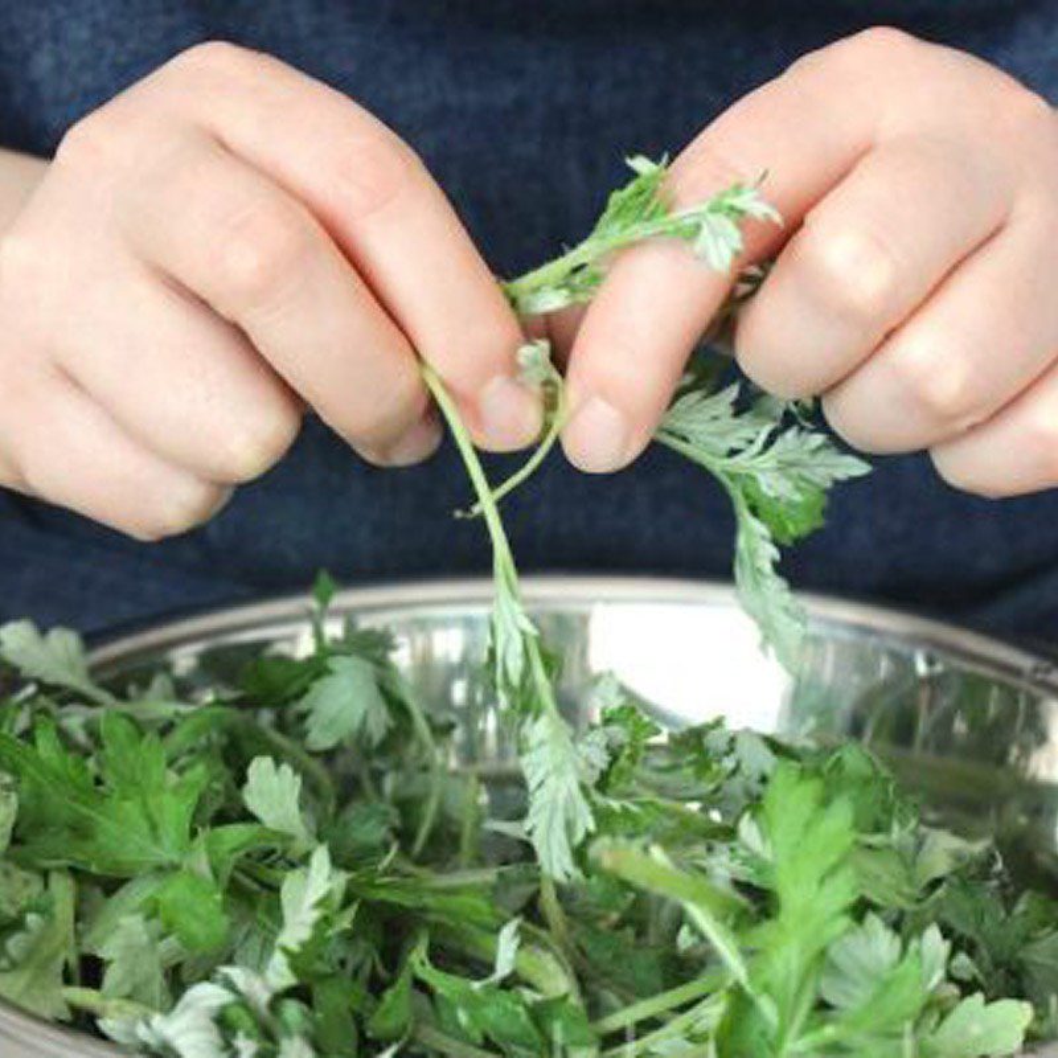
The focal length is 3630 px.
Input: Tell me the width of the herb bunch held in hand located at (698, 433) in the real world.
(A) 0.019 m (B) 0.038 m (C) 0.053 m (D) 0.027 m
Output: (C) 0.053 m
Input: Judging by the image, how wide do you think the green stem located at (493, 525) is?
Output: 0.002 m
